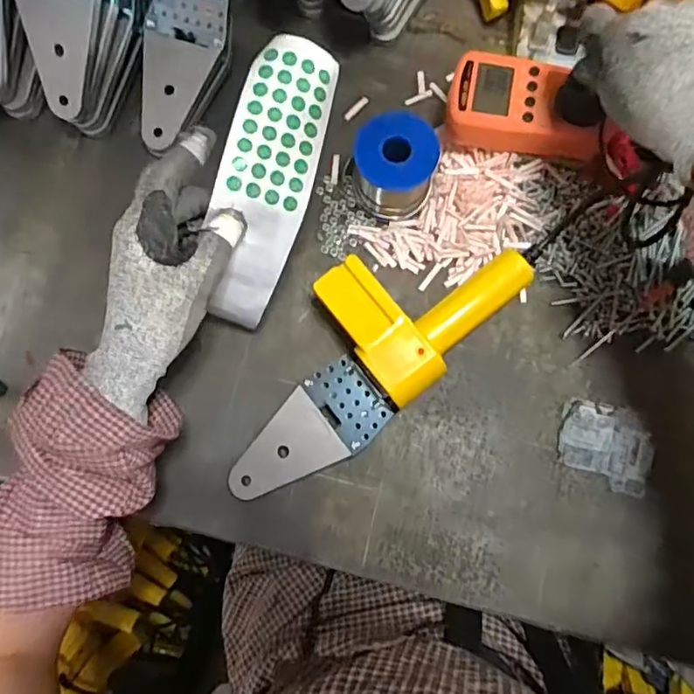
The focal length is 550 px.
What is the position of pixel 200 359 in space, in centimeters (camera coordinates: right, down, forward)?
(-12.2, 1.1, 45.7)

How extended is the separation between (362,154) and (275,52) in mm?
98

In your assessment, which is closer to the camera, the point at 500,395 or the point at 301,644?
the point at 500,395

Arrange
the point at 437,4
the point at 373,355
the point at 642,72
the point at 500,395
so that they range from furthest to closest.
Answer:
the point at 437,4 > the point at 500,395 > the point at 373,355 > the point at 642,72

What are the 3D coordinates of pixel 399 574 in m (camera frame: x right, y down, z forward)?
(0.040, 0.175, 0.421)

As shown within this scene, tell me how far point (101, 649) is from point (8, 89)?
0.85 meters

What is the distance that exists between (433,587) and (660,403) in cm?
23.8

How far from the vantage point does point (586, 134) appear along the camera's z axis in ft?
1.41

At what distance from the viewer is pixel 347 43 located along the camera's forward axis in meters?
0.51

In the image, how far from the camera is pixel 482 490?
1.434ft

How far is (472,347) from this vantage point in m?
0.46

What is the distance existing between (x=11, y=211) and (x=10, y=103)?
95mm

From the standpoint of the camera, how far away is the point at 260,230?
377 mm

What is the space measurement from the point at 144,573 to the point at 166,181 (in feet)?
2.65

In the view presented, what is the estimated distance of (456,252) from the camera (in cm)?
46.6

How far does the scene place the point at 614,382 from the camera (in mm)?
452

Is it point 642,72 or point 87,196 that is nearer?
point 642,72

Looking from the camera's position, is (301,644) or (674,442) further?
(301,644)

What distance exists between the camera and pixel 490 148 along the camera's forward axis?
0.44 meters

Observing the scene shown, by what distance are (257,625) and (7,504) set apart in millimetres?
361

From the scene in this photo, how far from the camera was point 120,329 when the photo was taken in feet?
1.07

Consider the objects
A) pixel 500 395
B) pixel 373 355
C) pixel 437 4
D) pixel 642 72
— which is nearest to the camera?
pixel 642 72

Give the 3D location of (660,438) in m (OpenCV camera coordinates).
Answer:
(0.253, 0.074, 0.443)
